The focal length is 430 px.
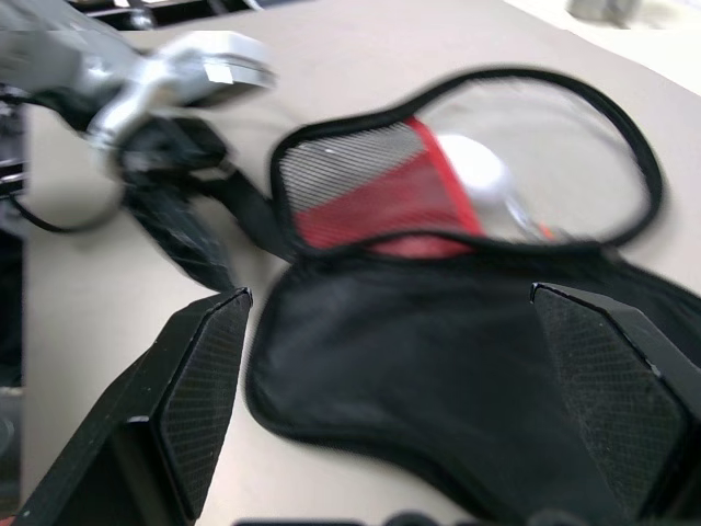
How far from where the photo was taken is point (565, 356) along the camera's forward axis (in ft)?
0.297

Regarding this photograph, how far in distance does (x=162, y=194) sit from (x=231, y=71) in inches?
2.93

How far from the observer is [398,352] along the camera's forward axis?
0.227 metres

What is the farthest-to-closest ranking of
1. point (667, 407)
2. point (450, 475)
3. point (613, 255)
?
point (613, 255)
point (450, 475)
point (667, 407)

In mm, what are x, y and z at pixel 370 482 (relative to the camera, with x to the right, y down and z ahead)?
(12, 100, 195)

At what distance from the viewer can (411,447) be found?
7.71 inches

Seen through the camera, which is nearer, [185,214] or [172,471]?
[172,471]

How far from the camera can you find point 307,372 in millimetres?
224

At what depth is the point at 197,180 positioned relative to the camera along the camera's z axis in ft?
0.846

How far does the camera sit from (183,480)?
0.215 ft

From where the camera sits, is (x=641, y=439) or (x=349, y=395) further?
(x=349, y=395)

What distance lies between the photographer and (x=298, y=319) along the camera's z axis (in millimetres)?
242

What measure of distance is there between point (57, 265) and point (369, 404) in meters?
0.226

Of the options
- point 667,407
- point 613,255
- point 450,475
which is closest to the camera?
point 667,407

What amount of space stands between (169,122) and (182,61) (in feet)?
0.103

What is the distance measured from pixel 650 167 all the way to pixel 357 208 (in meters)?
0.223

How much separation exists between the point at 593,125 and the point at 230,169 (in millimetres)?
289

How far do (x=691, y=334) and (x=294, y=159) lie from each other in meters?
0.267

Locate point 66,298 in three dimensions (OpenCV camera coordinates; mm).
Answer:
(-175, 23, 269)

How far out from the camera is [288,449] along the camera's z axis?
0.205m

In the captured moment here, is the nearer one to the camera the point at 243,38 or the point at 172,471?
the point at 172,471

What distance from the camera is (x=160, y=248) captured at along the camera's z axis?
0.232 m

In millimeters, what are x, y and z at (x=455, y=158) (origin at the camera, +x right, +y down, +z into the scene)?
(73, -69, 285)
